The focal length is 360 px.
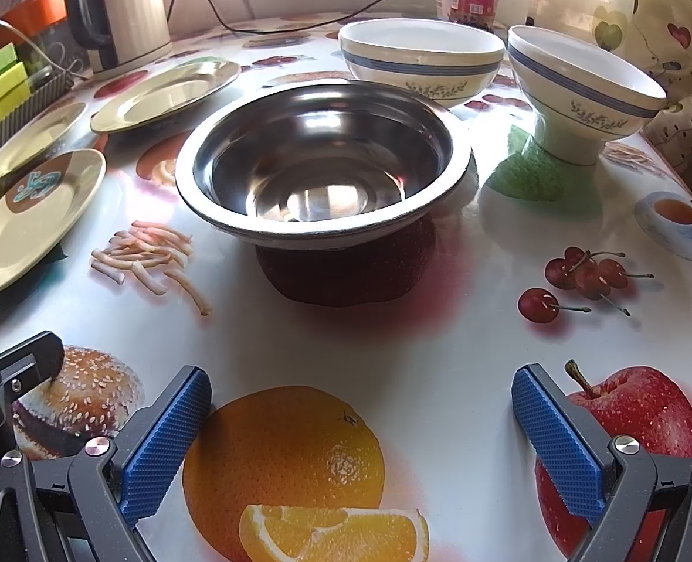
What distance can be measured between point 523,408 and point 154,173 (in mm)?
242

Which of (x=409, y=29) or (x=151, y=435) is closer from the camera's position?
(x=151, y=435)

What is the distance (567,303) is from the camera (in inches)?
5.20

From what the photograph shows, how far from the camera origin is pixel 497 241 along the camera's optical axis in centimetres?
15.6

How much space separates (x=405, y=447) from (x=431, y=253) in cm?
8.3

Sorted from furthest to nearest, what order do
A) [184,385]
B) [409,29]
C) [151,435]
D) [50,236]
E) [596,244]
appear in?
[409,29], [50,236], [596,244], [184,385], [151,435]

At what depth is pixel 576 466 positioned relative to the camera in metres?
0.06

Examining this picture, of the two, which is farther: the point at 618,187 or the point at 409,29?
the point at 409,29

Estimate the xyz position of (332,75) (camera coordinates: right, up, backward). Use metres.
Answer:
(-0.014, 0.188, -0.293)

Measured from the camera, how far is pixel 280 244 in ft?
0.40

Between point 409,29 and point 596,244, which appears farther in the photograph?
point 409,29

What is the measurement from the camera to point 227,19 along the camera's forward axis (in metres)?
0.55

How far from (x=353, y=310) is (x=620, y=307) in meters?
0.12

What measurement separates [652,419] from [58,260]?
0.31m

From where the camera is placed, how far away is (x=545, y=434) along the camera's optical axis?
0.274 ft

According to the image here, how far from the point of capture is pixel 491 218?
0.543 ft

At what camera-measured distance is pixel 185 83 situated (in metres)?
0.29

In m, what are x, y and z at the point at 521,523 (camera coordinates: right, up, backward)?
(0.053, -0.077, -0.084)

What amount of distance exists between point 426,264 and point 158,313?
11.8cm

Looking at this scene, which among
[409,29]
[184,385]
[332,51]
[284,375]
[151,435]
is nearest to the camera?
[151,435]

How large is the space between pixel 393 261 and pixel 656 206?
0.19 m

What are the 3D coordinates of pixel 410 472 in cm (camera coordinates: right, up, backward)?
(1.9, -5.9, -9.9)

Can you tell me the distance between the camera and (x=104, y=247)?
6.68 inches
